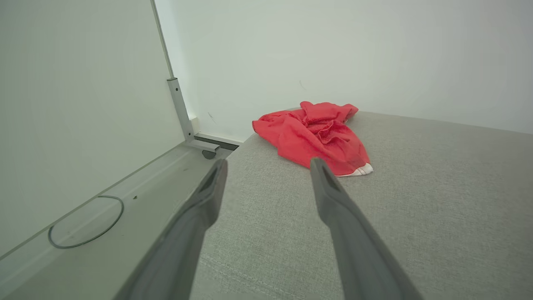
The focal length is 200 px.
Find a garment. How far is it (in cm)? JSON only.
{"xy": [316, 135], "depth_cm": 36.6}
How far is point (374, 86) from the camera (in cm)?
64.4
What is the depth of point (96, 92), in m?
0.652
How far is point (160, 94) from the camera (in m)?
0.853
